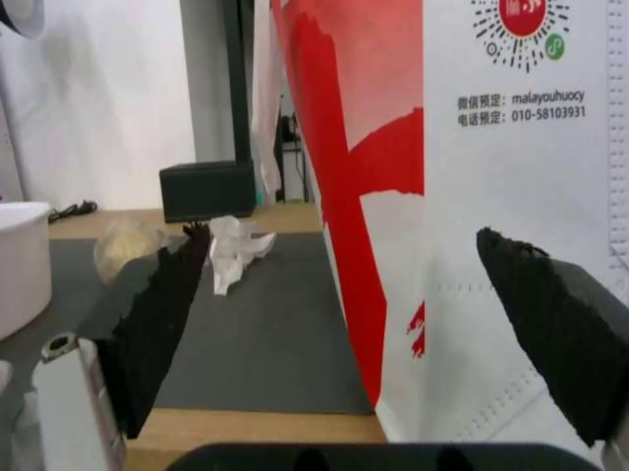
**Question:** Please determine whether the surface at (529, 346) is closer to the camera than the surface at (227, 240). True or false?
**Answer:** true

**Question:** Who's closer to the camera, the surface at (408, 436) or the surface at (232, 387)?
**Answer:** the surface at (408, 436)

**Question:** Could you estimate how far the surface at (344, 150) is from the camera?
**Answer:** 7.0 inches

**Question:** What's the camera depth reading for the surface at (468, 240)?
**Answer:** 6.3 inches

